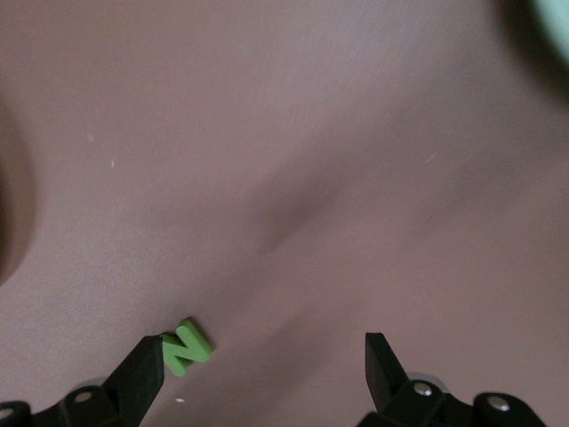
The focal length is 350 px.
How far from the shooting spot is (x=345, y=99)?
0.21m

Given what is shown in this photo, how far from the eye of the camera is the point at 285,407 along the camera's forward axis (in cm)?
25.8

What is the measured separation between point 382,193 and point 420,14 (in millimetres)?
110

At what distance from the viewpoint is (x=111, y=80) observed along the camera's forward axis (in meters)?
0.21

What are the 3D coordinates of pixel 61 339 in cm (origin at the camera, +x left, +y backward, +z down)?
(15.9, -24.1, 8.8)

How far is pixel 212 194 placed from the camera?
0.22 m

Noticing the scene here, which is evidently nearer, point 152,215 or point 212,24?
point 212,24

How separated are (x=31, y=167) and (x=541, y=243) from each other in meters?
0.34

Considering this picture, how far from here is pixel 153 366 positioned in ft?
0.46

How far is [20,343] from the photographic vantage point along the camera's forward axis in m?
0.24

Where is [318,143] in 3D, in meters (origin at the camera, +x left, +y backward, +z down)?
(-0.020, -0.219, -0.045)

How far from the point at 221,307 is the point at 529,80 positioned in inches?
9.76

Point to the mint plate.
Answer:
(555, 19)

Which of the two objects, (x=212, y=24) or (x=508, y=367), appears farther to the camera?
(x=508, y=367)

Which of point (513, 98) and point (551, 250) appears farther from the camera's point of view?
point (551, 250)

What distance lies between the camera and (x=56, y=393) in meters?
0.25

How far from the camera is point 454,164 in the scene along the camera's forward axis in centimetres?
22.3

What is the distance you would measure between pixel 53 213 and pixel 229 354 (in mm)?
153
